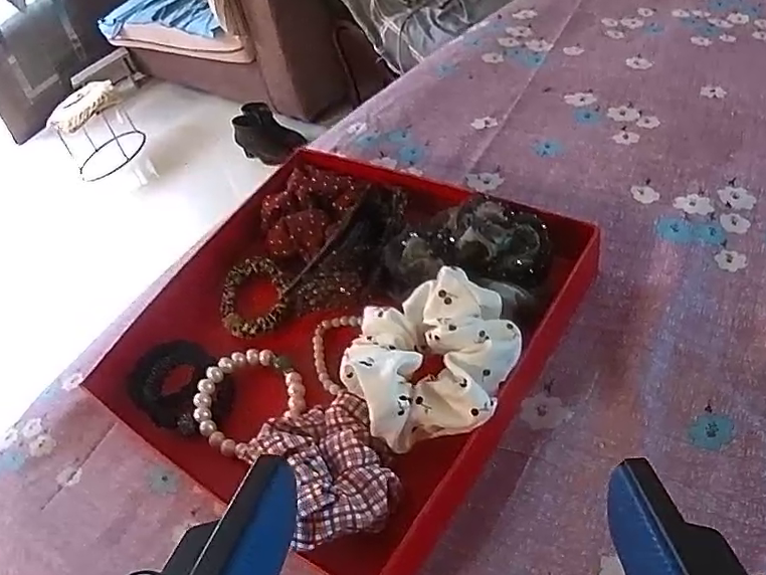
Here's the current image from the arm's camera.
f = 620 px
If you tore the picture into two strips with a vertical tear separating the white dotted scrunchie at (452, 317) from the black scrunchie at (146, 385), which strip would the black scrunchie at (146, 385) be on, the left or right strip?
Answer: Left.
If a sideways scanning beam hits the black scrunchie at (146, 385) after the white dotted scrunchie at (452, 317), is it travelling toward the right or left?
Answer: Left.
